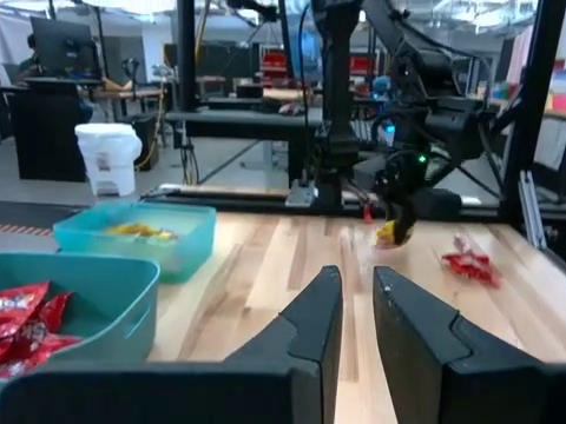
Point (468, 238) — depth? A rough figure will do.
65 cm
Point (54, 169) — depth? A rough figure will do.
403 cm
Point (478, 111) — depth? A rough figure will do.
45 cm
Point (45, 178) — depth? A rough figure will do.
409 cm
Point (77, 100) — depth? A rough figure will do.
377 cm
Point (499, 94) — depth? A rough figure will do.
284 cm
